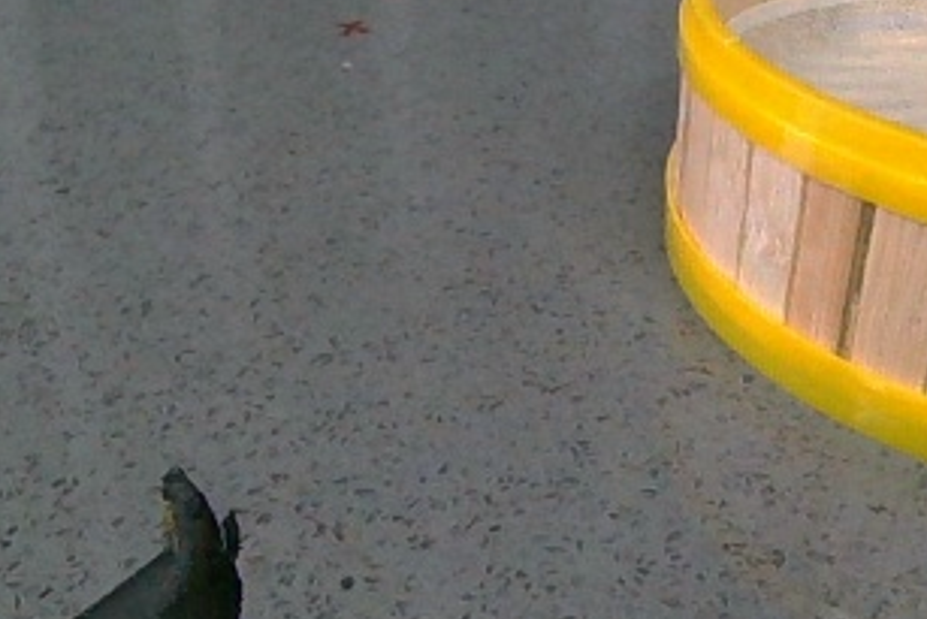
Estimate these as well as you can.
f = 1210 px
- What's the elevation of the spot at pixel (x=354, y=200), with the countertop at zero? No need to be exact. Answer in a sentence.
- Its height is 0 cm.
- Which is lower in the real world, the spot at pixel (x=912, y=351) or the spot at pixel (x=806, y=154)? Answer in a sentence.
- The spot at pixel (x=912, y=351) is lower.
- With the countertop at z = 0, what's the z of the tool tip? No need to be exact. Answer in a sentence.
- The drop is 8 cm.
